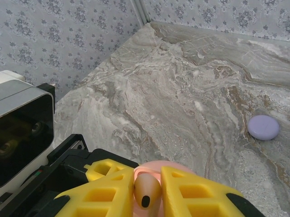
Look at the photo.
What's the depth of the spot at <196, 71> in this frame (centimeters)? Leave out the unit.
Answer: 47.8
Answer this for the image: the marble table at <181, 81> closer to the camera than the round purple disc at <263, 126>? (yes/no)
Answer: No.
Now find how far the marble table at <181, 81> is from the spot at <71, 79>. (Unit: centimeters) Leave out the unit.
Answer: 43.8
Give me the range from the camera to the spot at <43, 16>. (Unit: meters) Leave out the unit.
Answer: 0.538
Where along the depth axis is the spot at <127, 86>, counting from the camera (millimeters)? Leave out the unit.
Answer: 545
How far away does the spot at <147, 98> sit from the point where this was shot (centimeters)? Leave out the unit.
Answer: 48.6
